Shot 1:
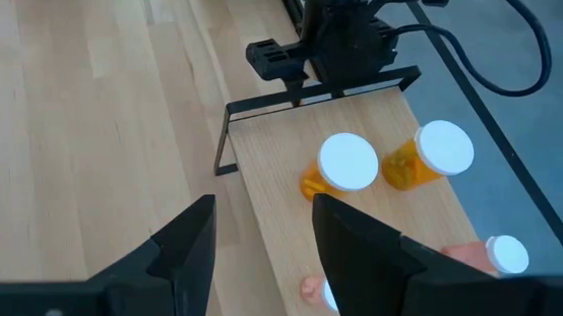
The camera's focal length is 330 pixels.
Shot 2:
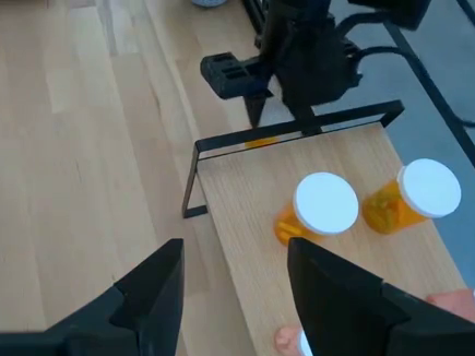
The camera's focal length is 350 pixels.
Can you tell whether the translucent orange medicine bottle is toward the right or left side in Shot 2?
right
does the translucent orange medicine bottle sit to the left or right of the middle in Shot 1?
right
